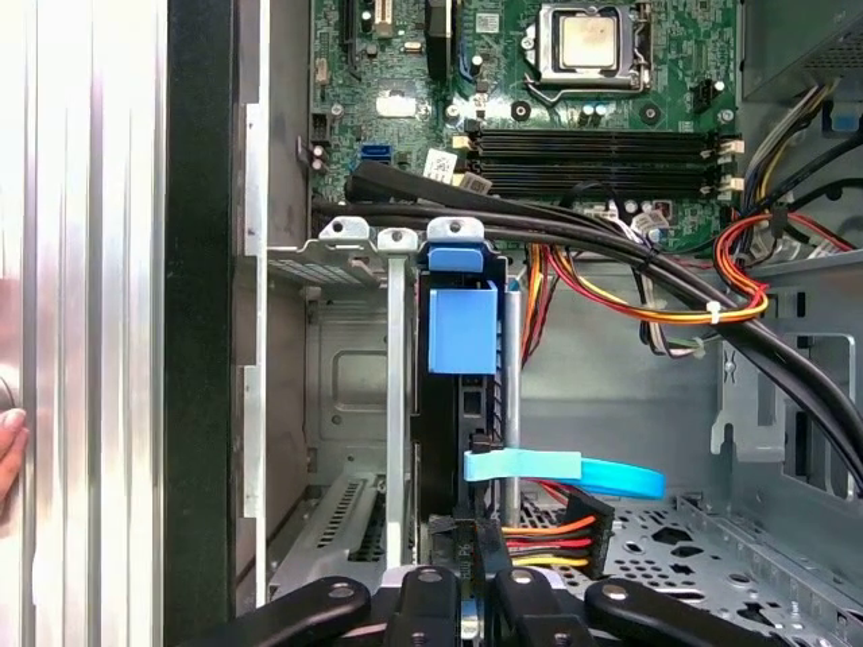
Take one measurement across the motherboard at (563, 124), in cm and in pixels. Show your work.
Real size ≈ 24.2 cm
Endpoints: (312, 124), (734, 124)
Apparent size = 734 − 312 = 422 px
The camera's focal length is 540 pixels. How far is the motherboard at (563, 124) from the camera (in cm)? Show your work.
Depth = focal length × real size / apparent size = 540 × 24.2 / 422 = 31.0 cm
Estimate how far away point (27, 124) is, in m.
0.321
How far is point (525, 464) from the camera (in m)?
0.156
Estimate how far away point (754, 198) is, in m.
0.297
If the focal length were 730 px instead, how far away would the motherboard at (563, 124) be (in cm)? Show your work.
Depth = focal length × real size / apparent size = 730 × 24.2 / 422 = 41.9 cm
